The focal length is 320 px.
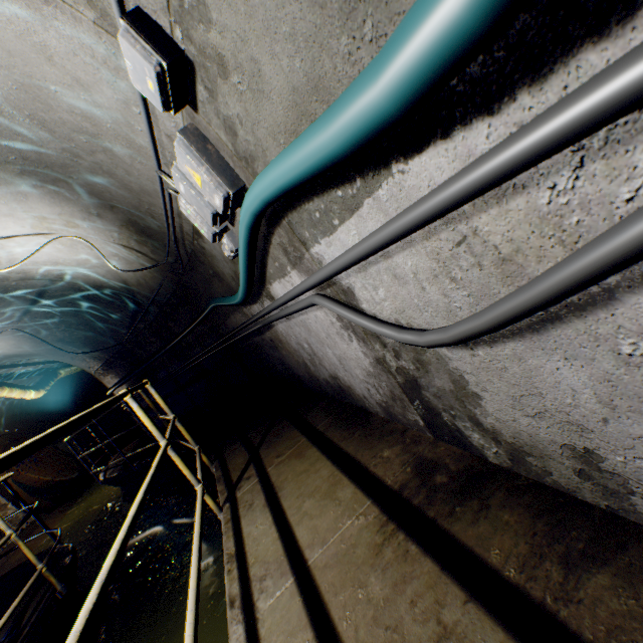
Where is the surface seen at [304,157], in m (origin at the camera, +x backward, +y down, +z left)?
(-0.90, -0.46, 0.05)

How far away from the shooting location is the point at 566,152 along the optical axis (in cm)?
57

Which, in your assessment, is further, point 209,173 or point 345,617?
point 209,173

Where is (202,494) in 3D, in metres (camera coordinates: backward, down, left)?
(-2.44, 1.32, 0.90)

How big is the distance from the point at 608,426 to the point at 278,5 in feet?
4.64

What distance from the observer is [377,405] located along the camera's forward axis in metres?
2.38

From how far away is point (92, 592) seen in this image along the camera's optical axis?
38.8 inches

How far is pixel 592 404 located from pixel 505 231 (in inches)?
20.8

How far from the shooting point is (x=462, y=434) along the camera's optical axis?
1.56m

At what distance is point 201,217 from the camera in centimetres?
244

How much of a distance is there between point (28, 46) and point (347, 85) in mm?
2109

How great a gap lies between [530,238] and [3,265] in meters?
6.56

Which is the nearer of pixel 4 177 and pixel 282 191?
pixel 282 191

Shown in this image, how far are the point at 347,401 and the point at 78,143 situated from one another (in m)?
3.17

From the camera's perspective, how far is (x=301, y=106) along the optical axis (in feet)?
3.37

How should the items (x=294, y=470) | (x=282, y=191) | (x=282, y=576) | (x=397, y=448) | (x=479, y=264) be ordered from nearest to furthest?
(x=479, y=264) → (x=282, y=191) → (x=282, y=576) → (x=397, y=448) → (x=294, y=470)

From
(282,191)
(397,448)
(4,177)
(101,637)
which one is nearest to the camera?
(282,191)

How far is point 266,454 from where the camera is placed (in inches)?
122

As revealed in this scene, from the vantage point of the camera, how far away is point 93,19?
1435 mm

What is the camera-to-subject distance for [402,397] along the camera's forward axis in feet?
6.21

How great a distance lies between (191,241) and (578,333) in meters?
3.71

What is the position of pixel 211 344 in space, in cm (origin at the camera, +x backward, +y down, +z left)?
(-577, 41, 197)
